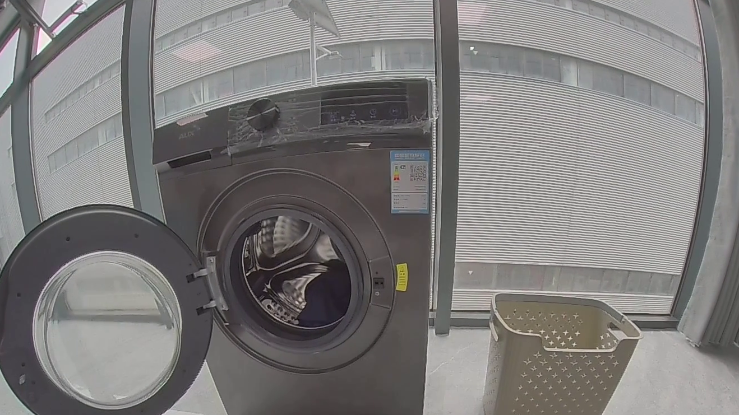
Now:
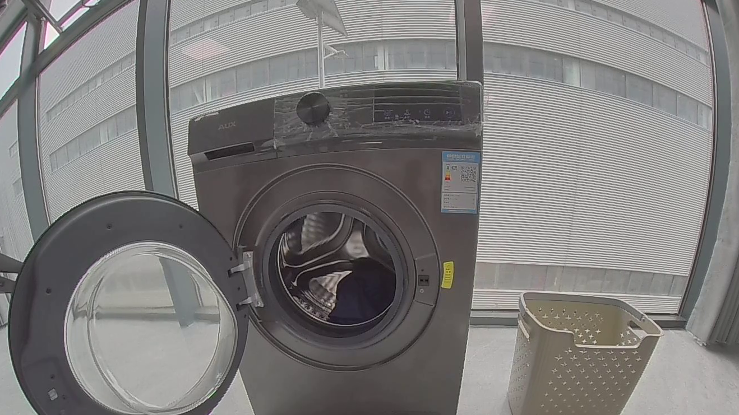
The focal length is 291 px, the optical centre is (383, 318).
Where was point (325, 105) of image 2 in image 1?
[274, 110]
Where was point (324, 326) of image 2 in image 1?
[288, 328]
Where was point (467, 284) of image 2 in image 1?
[422, 286]
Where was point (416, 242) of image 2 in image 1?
[369, 244]
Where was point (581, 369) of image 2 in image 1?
[552, 373]
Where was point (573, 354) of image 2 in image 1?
[543, 358]
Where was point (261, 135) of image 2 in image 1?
[218, 142]
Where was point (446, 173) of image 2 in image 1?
[395, 173]
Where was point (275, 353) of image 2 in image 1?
[241, 355]
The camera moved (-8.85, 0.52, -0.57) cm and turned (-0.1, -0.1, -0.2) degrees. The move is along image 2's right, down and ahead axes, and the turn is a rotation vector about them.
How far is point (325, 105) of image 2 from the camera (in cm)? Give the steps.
Match in image 1: (274, 110)
Lens distortion: too large to triangulate
Depth ≈ 43.2 cm
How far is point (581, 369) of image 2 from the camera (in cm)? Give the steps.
Match in image 1: (552, 373)
Lens distortion: too large to triangulate
Depth ≈ 64.4 cm
